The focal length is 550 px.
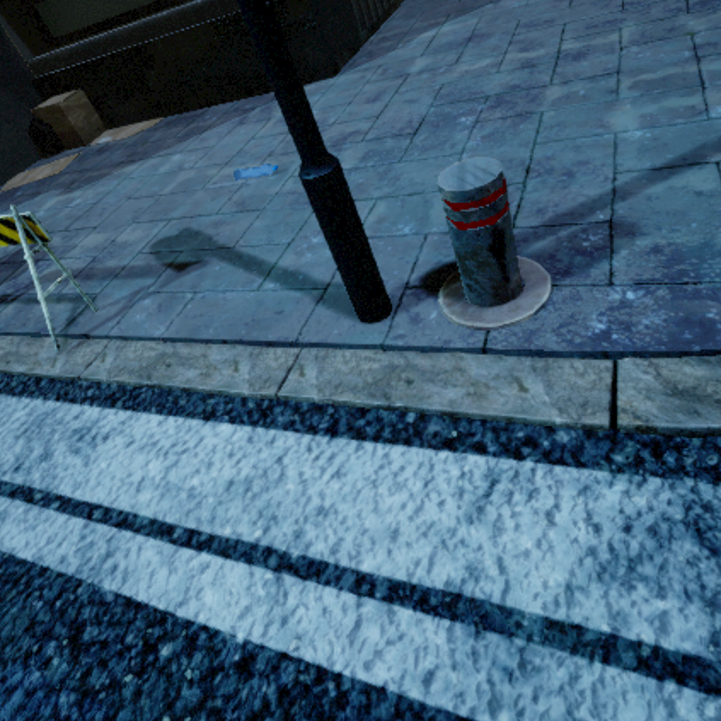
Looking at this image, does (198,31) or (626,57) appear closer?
(626,57)

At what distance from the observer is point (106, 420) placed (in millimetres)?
2587

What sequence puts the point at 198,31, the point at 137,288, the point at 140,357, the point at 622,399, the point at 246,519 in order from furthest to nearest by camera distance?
the point at 198,31 > the point at 137,288 > the point at 140,357 > the point at 246,519 > the point at 622,399

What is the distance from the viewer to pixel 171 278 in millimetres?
3221

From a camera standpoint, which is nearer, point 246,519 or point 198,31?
point 246,519

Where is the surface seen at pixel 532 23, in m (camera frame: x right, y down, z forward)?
(1.49, -2.95, 4.50)

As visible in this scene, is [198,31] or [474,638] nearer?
[474,638]

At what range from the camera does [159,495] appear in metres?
2.12

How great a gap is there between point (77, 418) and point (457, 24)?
16.4 feet

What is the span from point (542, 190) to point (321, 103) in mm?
2845

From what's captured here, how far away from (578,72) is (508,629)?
348 cm

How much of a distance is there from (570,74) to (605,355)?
8.45ft

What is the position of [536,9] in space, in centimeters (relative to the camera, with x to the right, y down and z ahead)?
(161, -324, 474)

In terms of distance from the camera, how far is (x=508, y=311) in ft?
6.98

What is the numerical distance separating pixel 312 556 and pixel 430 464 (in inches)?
18.8

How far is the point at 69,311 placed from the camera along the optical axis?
3.34m

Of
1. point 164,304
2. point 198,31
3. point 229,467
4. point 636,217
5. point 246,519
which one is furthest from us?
point 198,31

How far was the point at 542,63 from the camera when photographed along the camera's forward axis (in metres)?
3.79

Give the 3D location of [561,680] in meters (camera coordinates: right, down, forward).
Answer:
(0.46, 0.72, 1.35)

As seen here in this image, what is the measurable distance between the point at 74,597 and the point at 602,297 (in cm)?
215

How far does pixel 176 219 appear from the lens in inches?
152

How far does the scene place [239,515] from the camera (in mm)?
1944

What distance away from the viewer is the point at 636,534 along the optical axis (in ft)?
4.97
